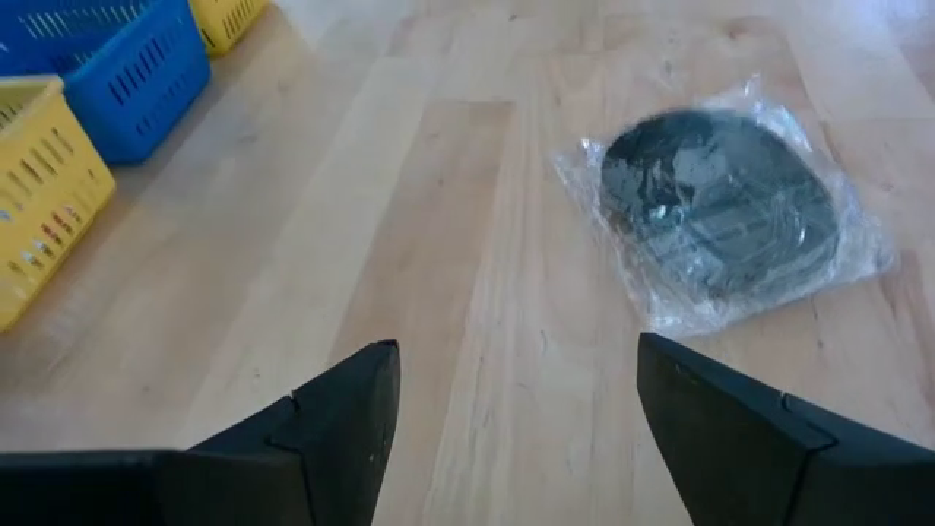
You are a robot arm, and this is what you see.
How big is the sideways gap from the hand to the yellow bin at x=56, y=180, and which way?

Best guess: 8.0 in to the left.

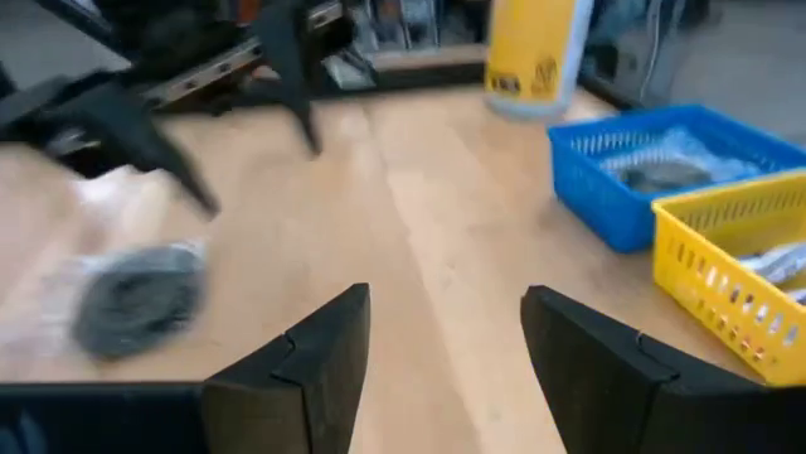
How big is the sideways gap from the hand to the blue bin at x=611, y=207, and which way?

Best guess: 5.1 in to the right.

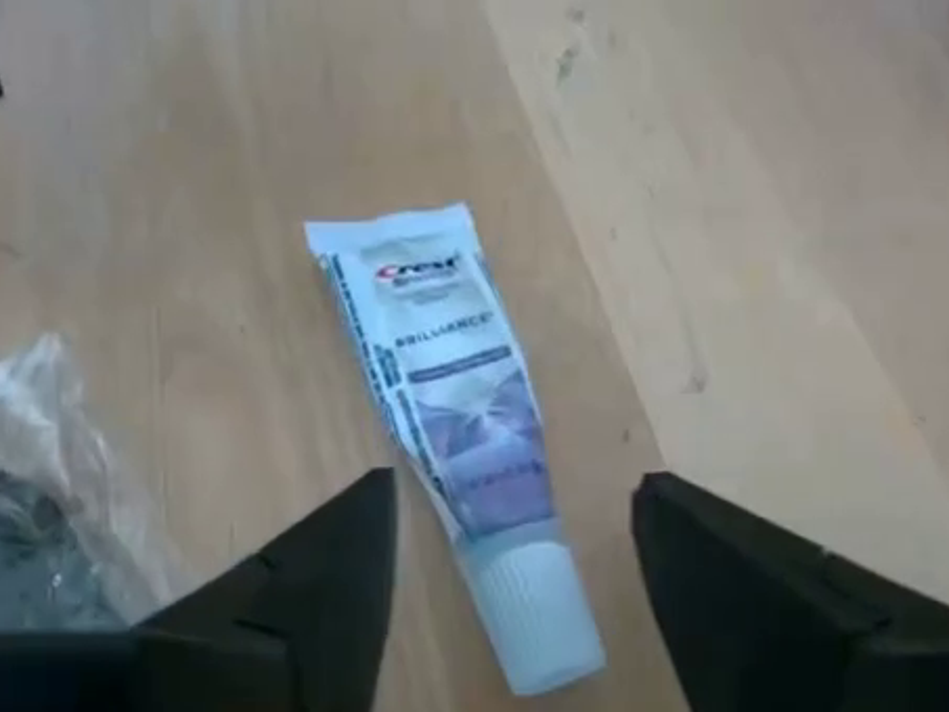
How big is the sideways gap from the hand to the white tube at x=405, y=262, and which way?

Best guess: 0.8 in to the left.

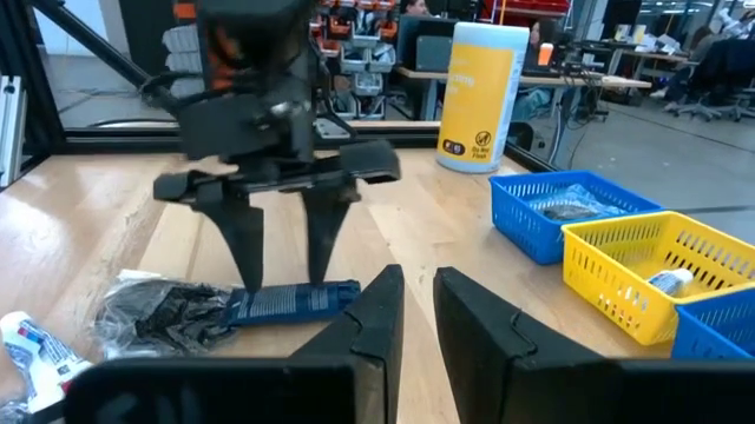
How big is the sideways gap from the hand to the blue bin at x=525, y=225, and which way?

Best guess: 5.4 in to the right.

